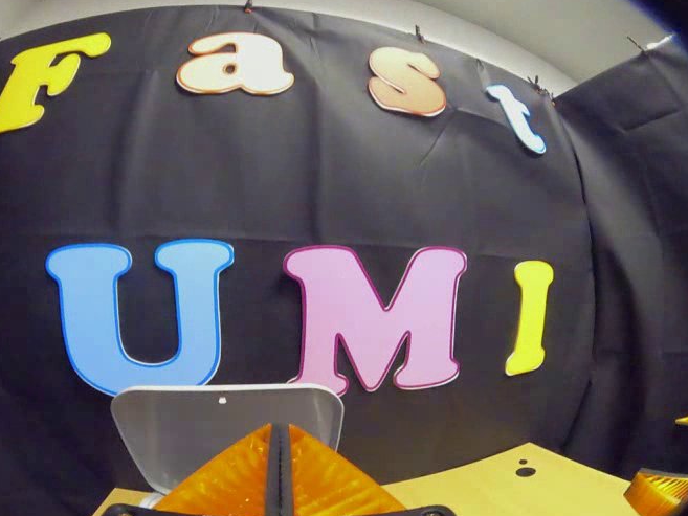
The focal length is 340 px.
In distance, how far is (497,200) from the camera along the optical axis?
697mm

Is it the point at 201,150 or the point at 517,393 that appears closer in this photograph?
the point at 201,150

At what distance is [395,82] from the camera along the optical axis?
2.244 ft

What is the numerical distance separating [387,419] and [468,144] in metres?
0.697

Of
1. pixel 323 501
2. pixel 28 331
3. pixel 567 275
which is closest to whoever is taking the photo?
pixel 323 501

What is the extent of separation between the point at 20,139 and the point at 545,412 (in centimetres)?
151.8

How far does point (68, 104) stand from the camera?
438 mm

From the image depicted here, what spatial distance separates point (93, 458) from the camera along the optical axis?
43.8 centimetres

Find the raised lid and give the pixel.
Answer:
(226, 425)

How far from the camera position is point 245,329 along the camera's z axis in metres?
0.545

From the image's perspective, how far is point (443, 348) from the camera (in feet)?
2.112

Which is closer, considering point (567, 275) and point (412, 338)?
point (412, 338)

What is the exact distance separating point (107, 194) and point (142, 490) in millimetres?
732

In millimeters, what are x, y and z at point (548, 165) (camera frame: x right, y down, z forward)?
(564, -291, 756)

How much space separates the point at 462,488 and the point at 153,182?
0.998 metres

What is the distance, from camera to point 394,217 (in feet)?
2.096

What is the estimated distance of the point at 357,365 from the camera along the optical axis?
23.47 inches

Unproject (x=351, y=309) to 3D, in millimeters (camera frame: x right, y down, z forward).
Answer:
(14, 103, 594)
